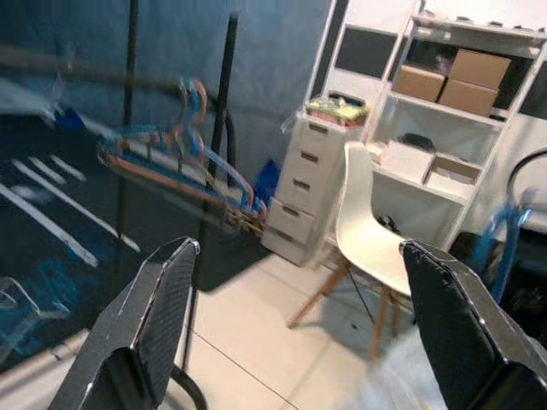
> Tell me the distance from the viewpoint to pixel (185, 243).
107 mm
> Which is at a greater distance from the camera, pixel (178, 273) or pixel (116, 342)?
pixel (178, 273)
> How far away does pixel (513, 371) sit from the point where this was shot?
65 mm
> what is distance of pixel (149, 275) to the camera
86 mm
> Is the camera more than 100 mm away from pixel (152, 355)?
no
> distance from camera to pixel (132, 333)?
69 mm
